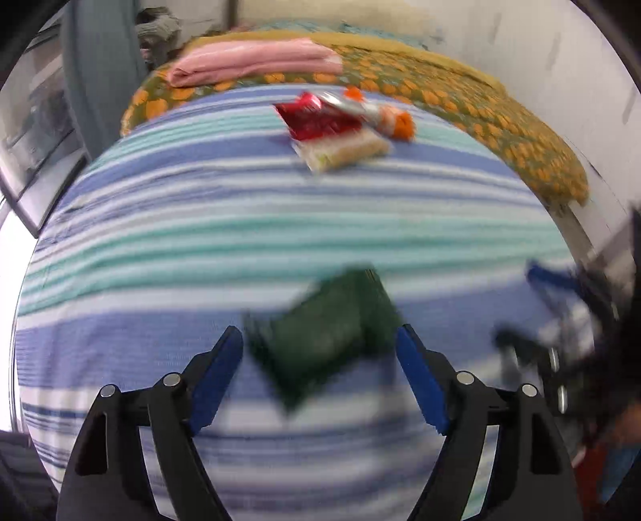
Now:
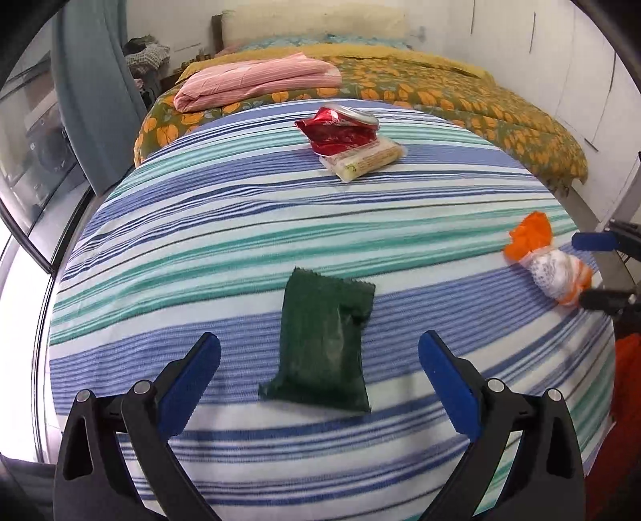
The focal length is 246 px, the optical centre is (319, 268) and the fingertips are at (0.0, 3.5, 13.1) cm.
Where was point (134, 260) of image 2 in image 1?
[95, 239]
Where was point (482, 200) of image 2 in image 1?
[469, 210]
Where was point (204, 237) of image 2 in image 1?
[159, 220]
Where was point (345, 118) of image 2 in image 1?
[327, 106]
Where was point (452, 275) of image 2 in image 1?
[423, 288]
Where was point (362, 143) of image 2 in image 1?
[344, 134]
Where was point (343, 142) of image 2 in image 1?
[323, 130]
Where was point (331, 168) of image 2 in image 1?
[303, 157]
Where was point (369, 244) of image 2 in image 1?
[329, 245]
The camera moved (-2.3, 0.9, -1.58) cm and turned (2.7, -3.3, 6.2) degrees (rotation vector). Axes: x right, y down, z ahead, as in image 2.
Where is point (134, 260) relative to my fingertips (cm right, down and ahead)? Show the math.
In image 1: (95, 239)
Lens distortion: too large to triangulate
Depth by eye ~ 16.9 cm
Right of the camera ~ -16.1 cm
Down from the camera ~ -0.7 cm
Offset = (right, down, depth) - fingertips = (-16.1, -0.7, 16.9) - (0.0, 3.5, 13.1) = (-16.1, -4.2, 3.8) cm
Between the fingers? no
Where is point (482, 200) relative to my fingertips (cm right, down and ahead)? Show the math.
In image 1: (469, 210)
Lens distortion: too large to triangulate
Depth by eye ~ 21.3 cm
Right of the camera ~ 17.4 cm
Down from the camera ~ -7.3 cm
Offset = (right, down, depth) - fingertips = (17.4, -7.3, 21.3) - (0.0, 3.5, 13.1) = (17.4, -10.8, 8.2) cm
Between the fingers? no
